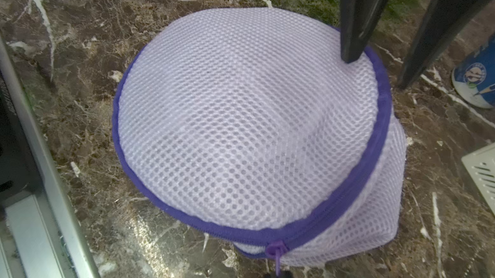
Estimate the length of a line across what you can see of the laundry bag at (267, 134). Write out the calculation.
Physical size ≈ 17.4 cm
Endpoints: (112, 118), (405, 150)
Apparent size = √((405 - 112)² + (150 - 118)²) = 295 px
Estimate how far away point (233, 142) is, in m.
0.105
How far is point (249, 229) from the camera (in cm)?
10.1
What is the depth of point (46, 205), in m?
0.182
